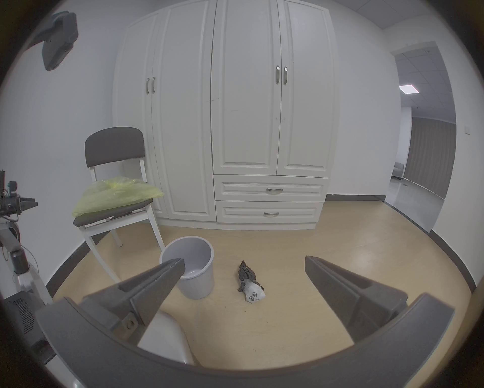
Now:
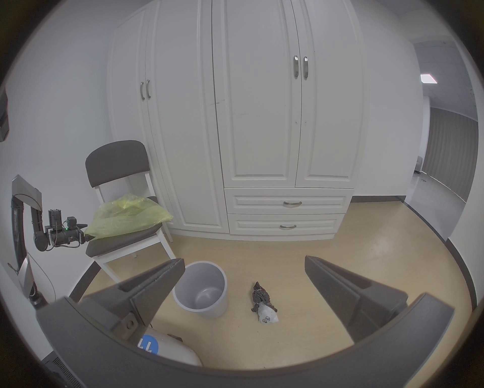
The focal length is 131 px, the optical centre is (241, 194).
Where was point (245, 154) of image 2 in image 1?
[233, 144]
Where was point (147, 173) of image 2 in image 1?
[141, 160]
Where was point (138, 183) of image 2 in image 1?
[132, 170]
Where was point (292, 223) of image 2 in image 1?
[275, 211]
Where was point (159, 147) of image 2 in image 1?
[157, 136]
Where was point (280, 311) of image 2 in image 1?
[267, 290]
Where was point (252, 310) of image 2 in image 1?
[239, 290]
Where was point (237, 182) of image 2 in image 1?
[225, 170]
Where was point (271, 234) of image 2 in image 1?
[256, 222]
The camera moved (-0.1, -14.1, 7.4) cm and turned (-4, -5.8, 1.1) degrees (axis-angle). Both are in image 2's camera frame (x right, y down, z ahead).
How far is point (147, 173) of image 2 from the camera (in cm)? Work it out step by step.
In image 1: (141, 160)
Lens distortion: too large to triangulate
Depth ≈ 68.2 cm
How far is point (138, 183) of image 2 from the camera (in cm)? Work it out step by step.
In image 1: (132, 170)
Lens distortion: too large to triangulate
Depth ≈ 79.2 cm
